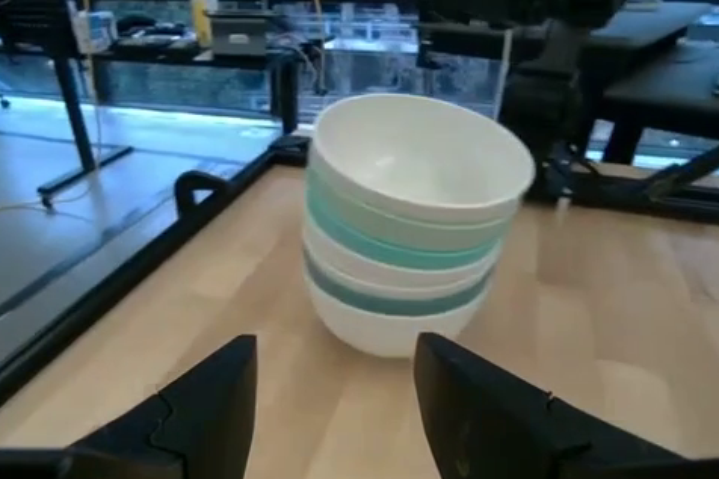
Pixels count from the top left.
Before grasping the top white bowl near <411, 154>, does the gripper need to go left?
Nope.

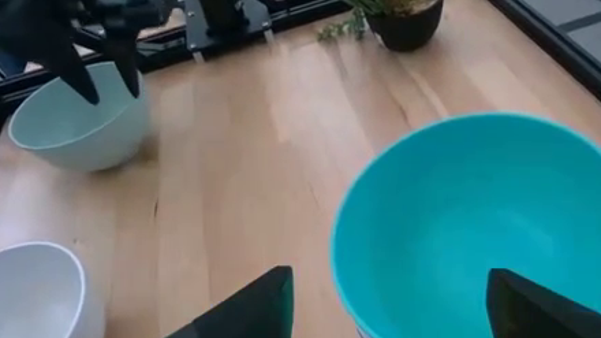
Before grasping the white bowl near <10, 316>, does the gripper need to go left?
Yep.

